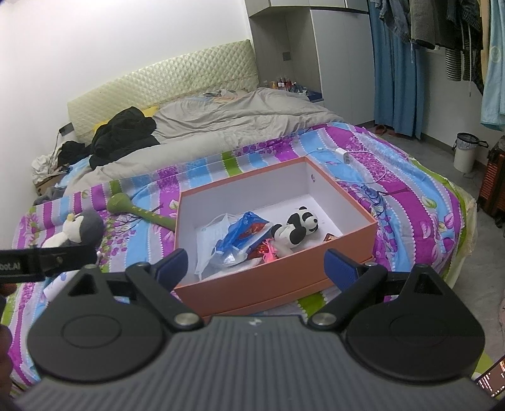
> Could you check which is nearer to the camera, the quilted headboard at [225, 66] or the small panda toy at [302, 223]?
The small panda toy
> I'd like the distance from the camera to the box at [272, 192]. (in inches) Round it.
Approximately 25 in
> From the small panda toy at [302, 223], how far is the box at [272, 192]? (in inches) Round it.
Approximately 6 in
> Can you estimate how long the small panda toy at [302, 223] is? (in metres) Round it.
Approximately 0.10 m
